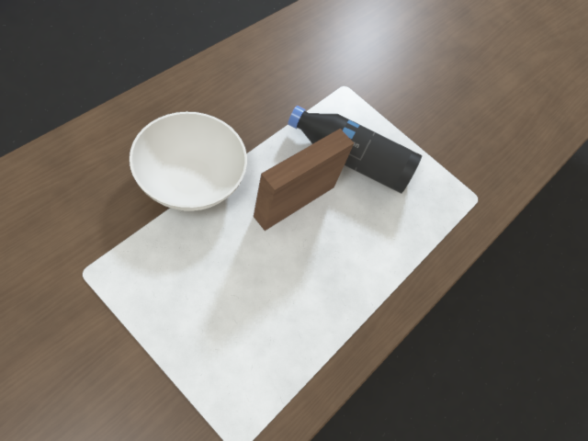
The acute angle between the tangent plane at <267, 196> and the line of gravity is 0°.
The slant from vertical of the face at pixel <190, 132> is 38°.
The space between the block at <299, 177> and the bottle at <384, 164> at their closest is 0.7 in.
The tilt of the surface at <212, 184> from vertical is 84°.
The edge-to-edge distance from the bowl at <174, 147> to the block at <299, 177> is 1.1 in.
